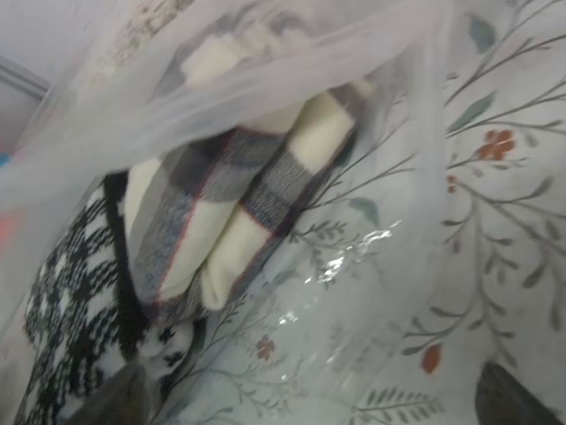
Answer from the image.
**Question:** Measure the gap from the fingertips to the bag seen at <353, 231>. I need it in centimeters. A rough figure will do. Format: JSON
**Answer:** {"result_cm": 12}

